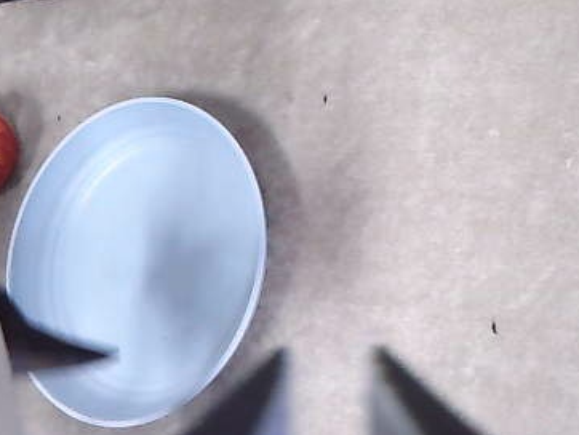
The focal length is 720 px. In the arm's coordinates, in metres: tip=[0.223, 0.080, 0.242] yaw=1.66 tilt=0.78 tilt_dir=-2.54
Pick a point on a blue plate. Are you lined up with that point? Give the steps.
Blue plate: at (138, 243)
Going straight down, the gripper lands at: (546, 411)
Error right in the image ≈ -0.249 m
Error up in the image ≈ 0.106 m
Image right, in the arm's axes = (cos(yaw), sin(yaw)) = (cos(1.66), sin(1.66)) = (-0.089, 0.996)
Image up, in the arm's axes = (-sin(yaw), cos(yaw)) = (-0.996, -0.089)
Move = error right × image right + error up × image up = -0.249 × (-0.089, 0.996) + 0.106 × (-0.996, -0.089) = (-0.083, -0.257) m
Target = tip + move = (0.223, 0.080) + (-0.083, -0.257) = (0.140, -0.177) m
Length of the move = √((-0.083)² + (-0.257)²) = 0.270 m
Lined up (within 0.02 m)? 0.270 ≥ 0.02, so no
